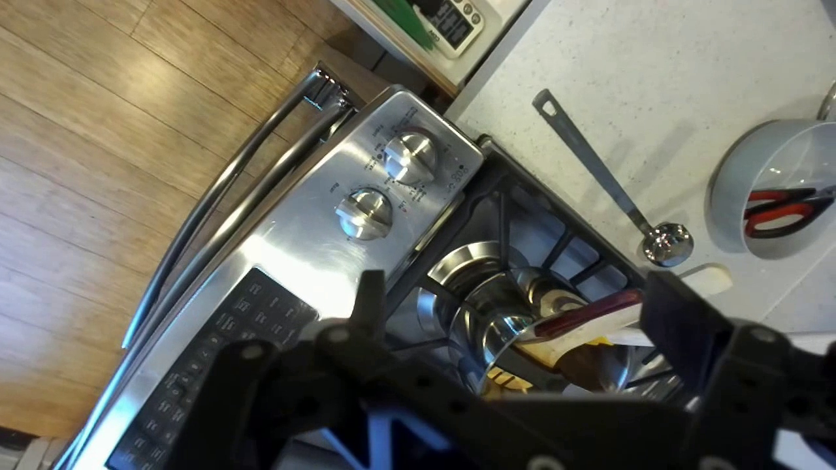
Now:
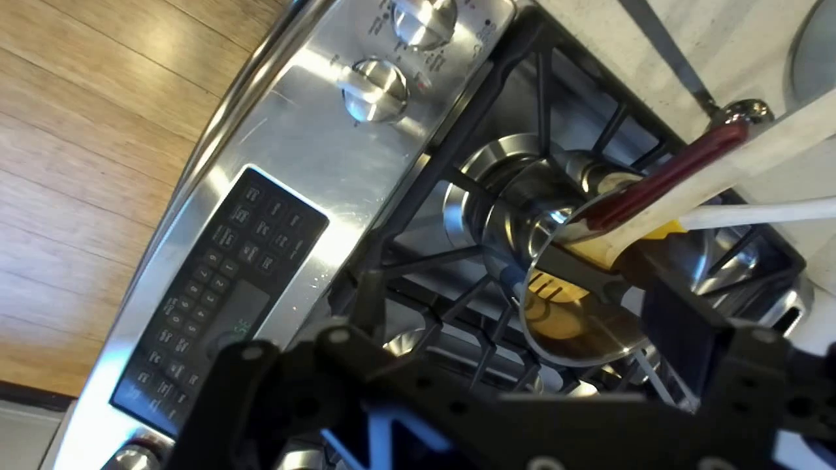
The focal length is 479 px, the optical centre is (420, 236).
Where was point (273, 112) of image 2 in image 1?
[281, 223]
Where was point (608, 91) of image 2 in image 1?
[558, 216]
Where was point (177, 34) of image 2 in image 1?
[178, 94]
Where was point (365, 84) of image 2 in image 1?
[354, 210]
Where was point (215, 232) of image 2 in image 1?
[219, 319]
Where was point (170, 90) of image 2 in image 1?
[167, 144]
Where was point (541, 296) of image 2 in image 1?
[497, 382]
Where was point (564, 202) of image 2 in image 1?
[514, 309]
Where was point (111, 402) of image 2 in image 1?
[107, 464]
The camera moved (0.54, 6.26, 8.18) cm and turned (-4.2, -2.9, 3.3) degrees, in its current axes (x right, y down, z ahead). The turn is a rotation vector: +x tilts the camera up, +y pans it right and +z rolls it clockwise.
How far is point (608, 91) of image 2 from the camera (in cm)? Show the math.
Match in image 1: (558, 216)
Lens distortion: small
Corrected for the turn = (558, 216) rotated by (4.2, 2.9, -3.3) degrees = (583, 171)
Disparity in y = 171 − 91 = 80 px
Pixels from centre = 171 − 236 = -65 px
Depth = (focal length × move down − pixels from centre × move ahead) ÷ disparity = (479 × 6.26 − (-65) × 8.18) ÷ 80 = (2998.54 − (-531.7)) ÷ 80 = 3530.24 ÷ 80 = 44.1 cm
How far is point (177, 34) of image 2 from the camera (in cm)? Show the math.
Match in image 1: (178, 94)
Lens distortion: small
Corrected for the turn = (178, 94) rotated by (4.2, 2.9, -3.3) degrees = (194, 73)
Disparity in y = 73 − 34 = 39 px
Pixels from centre = 73 − 236 = -163 px
Depth = (focal length × move down − pixels from centre × move ahead) ÷ disparity = (479 × 6.26 − (-163) × 8.18) ÷ 39 = (2998.54 − (-1333.34)) ÷ 39 = 4331.88 ÷ 39 = 111.1 cm
